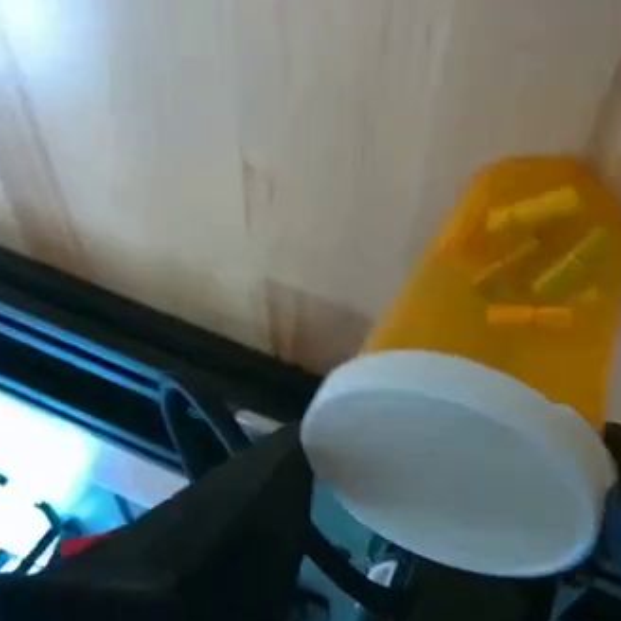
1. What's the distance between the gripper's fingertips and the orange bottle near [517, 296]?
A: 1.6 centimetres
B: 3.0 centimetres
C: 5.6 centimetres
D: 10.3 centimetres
B
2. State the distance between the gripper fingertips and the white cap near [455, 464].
2.3 centimetres
